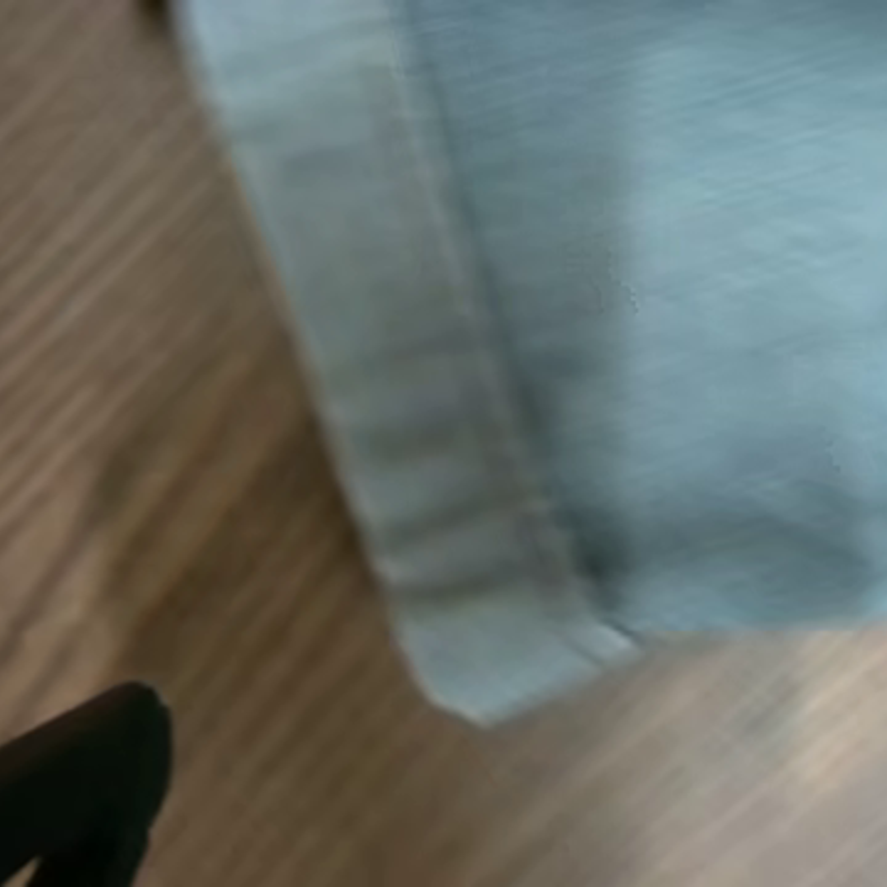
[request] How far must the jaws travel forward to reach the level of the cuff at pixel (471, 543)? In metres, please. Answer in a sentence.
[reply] The fingertips would come level with the cuff at pixel (471, 543) after a forward move of 0.075m.
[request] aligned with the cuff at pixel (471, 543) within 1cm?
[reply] no
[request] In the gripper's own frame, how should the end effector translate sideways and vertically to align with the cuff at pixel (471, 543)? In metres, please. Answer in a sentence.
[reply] Aligning the claw with the cuff at pixel (471, 543) in the tool frame takes 0.016m to the left and 0.023m down.
